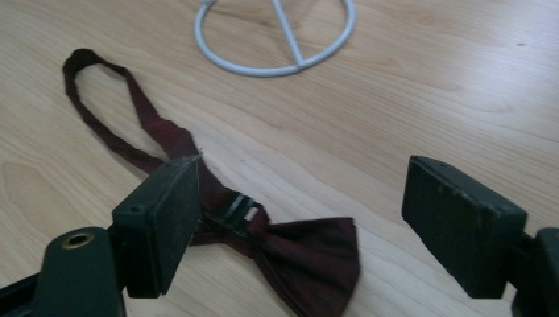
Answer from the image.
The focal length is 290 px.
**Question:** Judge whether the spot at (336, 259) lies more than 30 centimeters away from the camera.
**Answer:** No.

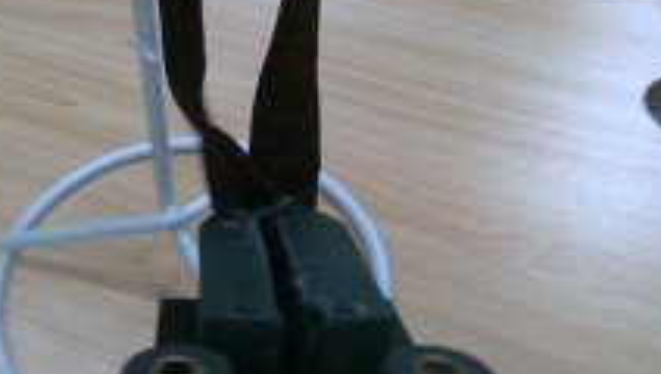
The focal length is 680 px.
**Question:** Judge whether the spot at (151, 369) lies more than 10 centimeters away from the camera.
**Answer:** No.

